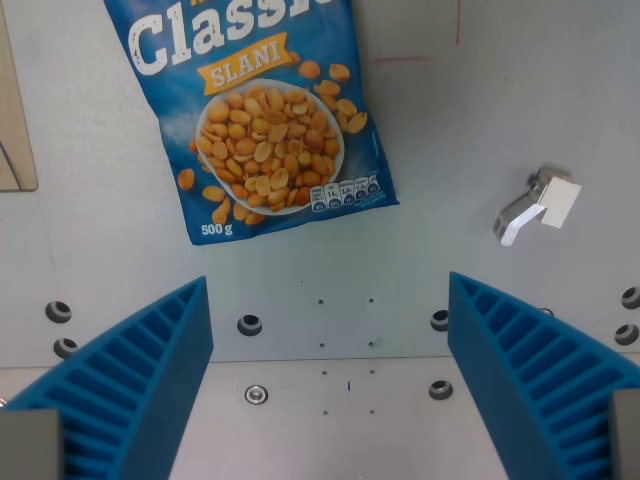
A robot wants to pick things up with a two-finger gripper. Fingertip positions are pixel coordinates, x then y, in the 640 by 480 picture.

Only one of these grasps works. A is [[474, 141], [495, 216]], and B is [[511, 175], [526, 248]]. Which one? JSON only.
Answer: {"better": "B", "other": "finger_hits_object"}

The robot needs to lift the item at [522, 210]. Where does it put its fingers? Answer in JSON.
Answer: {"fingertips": [[505, 190], [564, 230]]}

